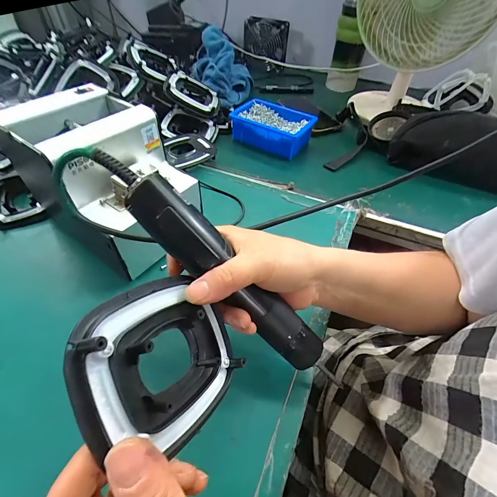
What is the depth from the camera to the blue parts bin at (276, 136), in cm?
55.6
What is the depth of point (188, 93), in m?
0.55
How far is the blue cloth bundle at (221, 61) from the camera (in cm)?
65.2
